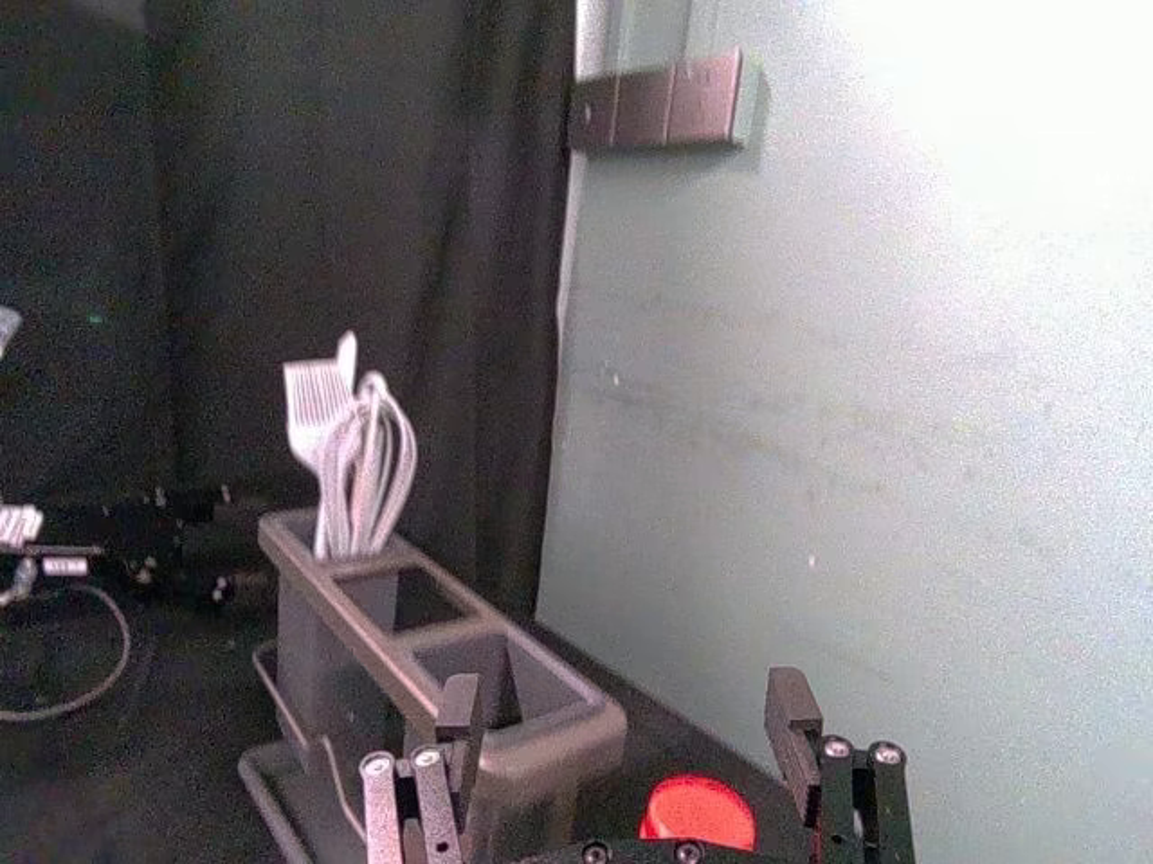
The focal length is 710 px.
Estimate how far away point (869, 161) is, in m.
0.69
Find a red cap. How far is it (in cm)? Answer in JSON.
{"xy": [690, 805], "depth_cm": 19.4}
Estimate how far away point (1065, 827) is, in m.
0.61
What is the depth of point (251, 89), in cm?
77.9
